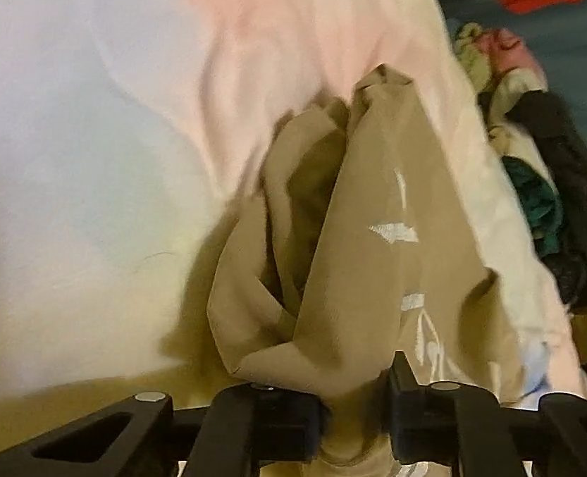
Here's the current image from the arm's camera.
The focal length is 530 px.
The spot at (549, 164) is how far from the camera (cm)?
113.5
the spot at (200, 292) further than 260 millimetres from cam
No.
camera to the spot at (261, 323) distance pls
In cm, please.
15.0
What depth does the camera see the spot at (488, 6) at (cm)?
130.7
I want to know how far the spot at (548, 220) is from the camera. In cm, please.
118.7
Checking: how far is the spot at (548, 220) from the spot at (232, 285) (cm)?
121.4
